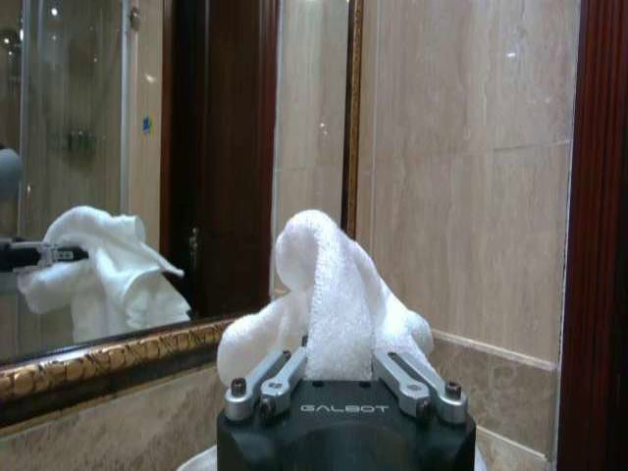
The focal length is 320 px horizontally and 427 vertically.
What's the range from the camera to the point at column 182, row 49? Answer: 1396 mm
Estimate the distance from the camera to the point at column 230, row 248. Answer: 1270 mm
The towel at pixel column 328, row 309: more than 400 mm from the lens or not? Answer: no
